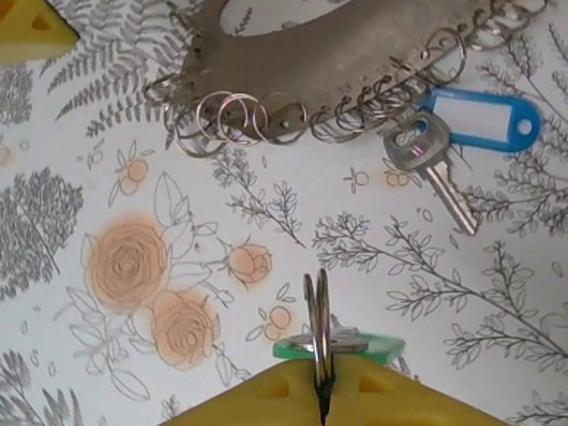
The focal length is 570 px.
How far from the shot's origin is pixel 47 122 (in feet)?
0.959

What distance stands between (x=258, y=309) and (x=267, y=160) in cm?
6.3

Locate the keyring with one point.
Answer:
[442,2]

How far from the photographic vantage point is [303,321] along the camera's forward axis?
8.92 inches

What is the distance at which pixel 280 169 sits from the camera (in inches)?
9.67

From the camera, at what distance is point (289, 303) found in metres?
0.230

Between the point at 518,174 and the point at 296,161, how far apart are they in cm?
9.0

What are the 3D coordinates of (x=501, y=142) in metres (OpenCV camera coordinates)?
(0.084, -0.027, 0.216)

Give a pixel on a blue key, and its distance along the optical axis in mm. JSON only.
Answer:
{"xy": [482, 119], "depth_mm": 222}

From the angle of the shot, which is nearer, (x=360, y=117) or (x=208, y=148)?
(x=360, y=117)

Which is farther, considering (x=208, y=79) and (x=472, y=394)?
(x=208, y=79)

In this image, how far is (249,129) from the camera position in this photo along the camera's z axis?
25.1 centimetres

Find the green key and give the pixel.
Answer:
(376, 343)

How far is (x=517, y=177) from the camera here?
21.3cm

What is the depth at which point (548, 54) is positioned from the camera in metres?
0.220

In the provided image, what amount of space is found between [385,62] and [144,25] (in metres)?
0.129

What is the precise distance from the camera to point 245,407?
7.7 centimetres

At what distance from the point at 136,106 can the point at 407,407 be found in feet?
0.768

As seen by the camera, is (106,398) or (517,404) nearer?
(517,404)

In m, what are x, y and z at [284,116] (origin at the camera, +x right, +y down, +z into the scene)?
(0.000, -0.042, 0.248)
